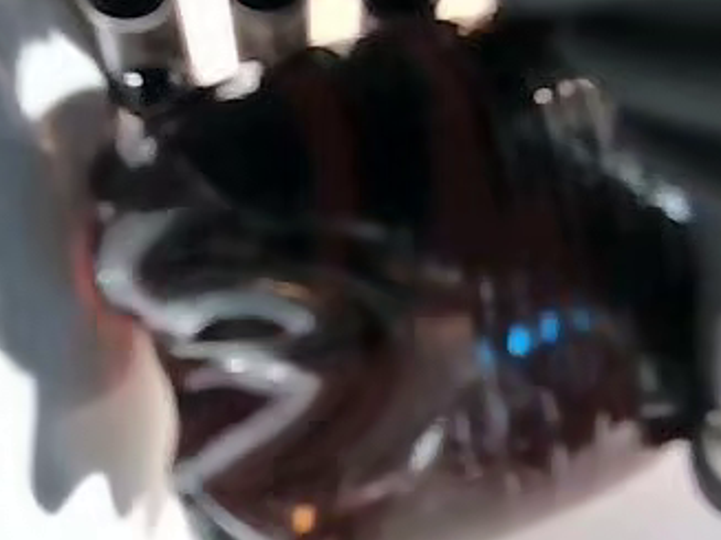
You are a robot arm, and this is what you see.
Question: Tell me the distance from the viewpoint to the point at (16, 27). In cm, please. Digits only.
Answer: 10.8

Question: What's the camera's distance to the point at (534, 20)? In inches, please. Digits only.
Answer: 3.2

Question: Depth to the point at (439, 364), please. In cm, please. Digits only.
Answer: 11.6

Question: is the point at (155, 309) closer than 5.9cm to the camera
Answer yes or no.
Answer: no

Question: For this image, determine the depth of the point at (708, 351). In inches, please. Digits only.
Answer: 3.7

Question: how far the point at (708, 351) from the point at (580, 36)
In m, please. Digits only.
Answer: 0.047

